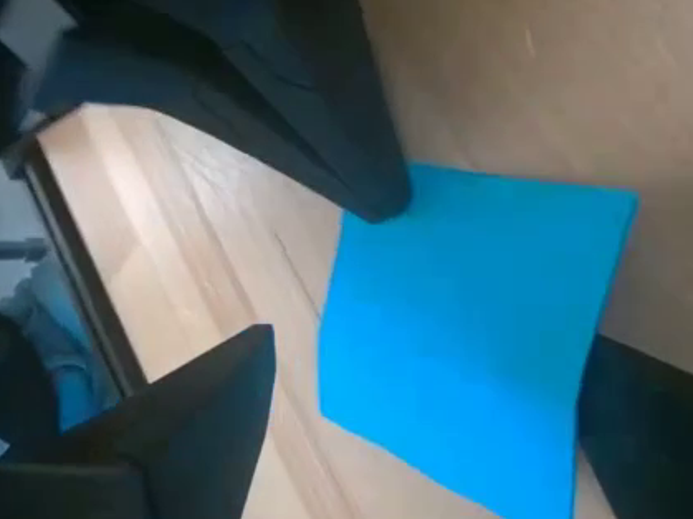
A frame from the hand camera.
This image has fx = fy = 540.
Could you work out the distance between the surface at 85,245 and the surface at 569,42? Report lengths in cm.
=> 23.3
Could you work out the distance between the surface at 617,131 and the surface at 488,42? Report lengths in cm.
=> 3.2
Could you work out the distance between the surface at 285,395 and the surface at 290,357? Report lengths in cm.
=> 1.4
